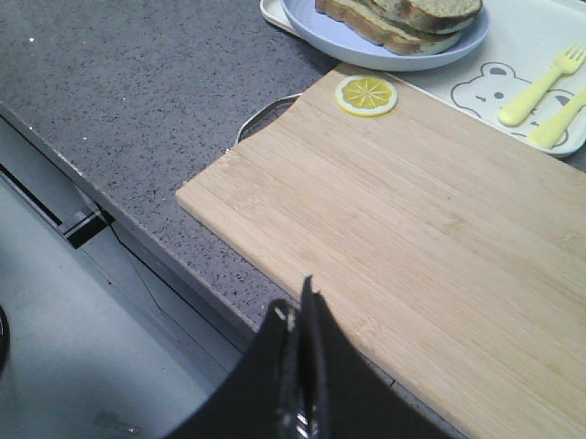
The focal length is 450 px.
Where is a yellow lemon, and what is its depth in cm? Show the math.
Location: (363, 95)
Endpoints: (335, 96), (396, 96)
Apparent size = 396 - 335 = 61 px
Actual size ~ 5.8 cm
Depth = focal length * actual size / apparent size = 450 * 5.8 / 61 = 42.8 cm
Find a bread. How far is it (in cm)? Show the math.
Location: (426, 16)
Endpoints: (385, 16), (474, 16)
Apparent size = 474 - 385 = 89 px
Actual size ~ 8.7 cm
Depth = focal length * actual size / apparent size = 450 * 8.7 / 89 = 44.0 cm
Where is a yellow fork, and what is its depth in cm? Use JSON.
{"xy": [569, 61], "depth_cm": 47.5}
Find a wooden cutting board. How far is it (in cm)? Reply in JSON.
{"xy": [436, 230], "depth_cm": 34.4}
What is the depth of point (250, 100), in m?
0.45
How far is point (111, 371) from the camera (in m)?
1.10
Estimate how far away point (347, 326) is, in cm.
30.0
